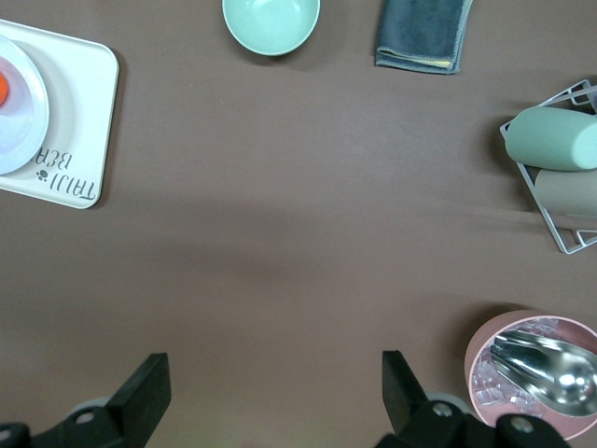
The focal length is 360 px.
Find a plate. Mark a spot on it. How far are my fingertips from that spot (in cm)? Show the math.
Where the fingertips would meet: at (277, 357), depth ≈ 16.4 cm
Plate: at (23, 120), depth ≈ 59.2 cm
Forward = object depth − fingertip depth = 59.2 − 16.4 = 42.8 cm
Right of the fingertips ≈ -44.8 cm
Down from the fingertips ≈ -23.3 cm
Distance = √(forward² + right² + down²) = √(42.8² + (-44.8)² + (-23.3)²) = 66.2 cm
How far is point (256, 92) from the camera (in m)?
0.561
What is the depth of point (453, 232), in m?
0.571
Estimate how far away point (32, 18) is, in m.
0.568
